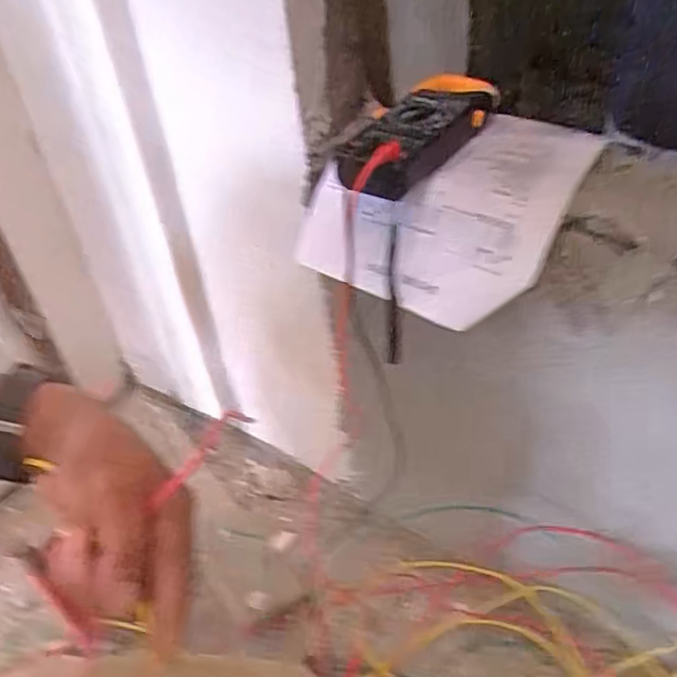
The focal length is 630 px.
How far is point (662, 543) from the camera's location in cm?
58.4

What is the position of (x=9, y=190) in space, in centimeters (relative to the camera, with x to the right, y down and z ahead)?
(-45.8, -20.7, 88.4)

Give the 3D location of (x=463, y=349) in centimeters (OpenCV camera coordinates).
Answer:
(11.2, 0.9, 56.3)

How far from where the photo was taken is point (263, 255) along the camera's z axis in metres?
0.686

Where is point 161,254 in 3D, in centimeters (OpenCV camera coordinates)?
(-24.3, -11.6, 86.9)

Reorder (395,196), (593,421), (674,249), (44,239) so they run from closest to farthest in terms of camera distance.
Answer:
(674,249) < (395,196) < (593,421) < (44,239)

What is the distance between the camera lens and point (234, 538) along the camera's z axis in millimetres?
832

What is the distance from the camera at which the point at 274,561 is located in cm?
82.3

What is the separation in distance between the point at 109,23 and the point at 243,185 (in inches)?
8.18

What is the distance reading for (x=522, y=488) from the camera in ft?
2.120

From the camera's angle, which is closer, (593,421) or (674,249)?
(674,249)

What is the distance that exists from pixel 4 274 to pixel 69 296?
376mm

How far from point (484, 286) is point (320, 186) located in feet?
0.568

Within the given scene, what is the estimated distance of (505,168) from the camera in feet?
1.625

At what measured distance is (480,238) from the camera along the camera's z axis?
19.05 inches

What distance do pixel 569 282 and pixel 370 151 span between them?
182mm

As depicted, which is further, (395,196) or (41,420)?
(395,196)

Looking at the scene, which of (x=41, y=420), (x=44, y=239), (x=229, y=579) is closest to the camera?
(x=41, y=420)

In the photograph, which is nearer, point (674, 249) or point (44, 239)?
point (674, 249)

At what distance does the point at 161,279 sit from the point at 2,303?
0.938 feet

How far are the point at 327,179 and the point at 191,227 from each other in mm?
309

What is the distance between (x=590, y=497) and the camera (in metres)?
0.605

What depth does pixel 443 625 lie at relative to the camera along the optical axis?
75.2cm
